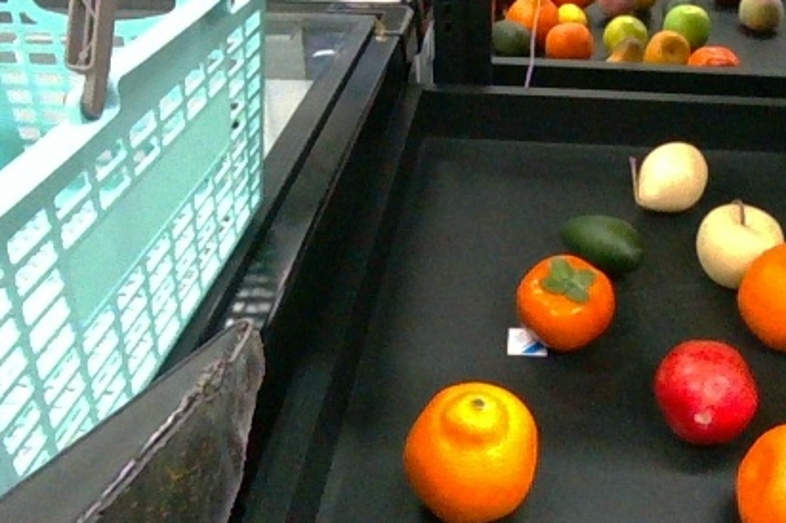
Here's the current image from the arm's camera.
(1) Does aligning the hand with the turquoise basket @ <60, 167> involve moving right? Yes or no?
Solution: no
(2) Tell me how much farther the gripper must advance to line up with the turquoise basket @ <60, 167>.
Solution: 170 mm or so.
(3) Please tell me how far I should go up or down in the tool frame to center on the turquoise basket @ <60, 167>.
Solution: It's 61 mm down.
